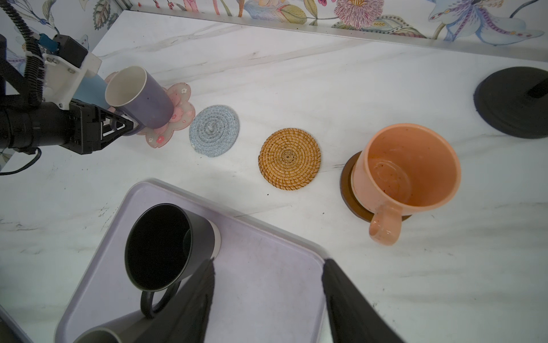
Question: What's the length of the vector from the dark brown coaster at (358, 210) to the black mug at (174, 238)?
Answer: About 0.280 metres

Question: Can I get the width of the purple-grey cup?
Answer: About 0.077 metres

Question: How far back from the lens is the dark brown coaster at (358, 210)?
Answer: About 0.281 metres

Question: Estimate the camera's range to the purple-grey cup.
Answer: About 0.393 metres

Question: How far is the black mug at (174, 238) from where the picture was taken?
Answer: About 0.293 metres

